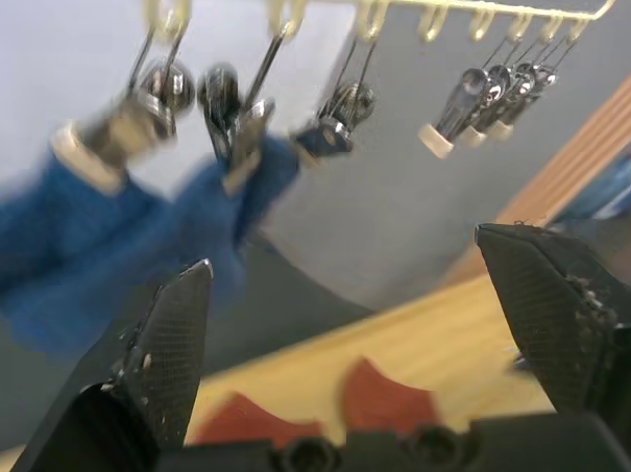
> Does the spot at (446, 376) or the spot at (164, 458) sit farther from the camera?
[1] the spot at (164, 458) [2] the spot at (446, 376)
[2] the spot at (446, 376)
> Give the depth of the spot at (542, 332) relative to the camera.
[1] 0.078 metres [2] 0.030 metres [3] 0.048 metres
[1] 0.078 metres
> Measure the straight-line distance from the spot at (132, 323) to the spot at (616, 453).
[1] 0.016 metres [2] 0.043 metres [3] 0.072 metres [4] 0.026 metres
[3] 0.072 metres
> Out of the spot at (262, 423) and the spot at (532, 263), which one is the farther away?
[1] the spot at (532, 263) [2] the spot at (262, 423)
[2] the spot at (262, 423)
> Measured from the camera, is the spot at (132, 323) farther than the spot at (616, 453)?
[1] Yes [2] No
[1] Yes
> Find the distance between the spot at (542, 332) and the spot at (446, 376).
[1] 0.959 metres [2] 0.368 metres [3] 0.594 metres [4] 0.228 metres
[2] 0.368 metres
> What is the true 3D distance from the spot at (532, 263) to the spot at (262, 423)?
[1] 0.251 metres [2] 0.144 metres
[1] 0.251 metres
